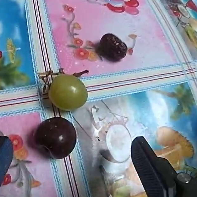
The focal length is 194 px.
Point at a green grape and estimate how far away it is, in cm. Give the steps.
Position in the image: (68, 91)
Opposite edges: (48, 92), (87, 92)
Apparent size = 87 - 48 = 39 px
Physical size ~ 2.8 cm
Depth = focal length * physical size / apparent size = 194 * 2.8 / 39 = 13.9 cm
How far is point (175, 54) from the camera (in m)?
0.187
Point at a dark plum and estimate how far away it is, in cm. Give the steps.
Position in the image: (55, 137)
Opposite edges: (39, 124), (72, 150)
Apparent size = sqrt((72 - 39)**2 + (150 - 124)**2) = 42 px
Physical size ~ 2.8 cm
Depth = focal length * physical size / apparent size = 194 * 2.8 / 42 = 12.9 cm
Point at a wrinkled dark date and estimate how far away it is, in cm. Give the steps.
Position in the image: (112, 52)
Opposite edges: (99, 40), (124, 57)
Apparent size = sqrt((124 - 99)**2 + (57 - 40)**2) = 30 px
Physical size ~ 2.6 cm
Depth = focal length * physical size / apparent size = 194 * 2.6 / 30 = 16.8 cm
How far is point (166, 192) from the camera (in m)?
0.066
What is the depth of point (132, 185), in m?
0.131
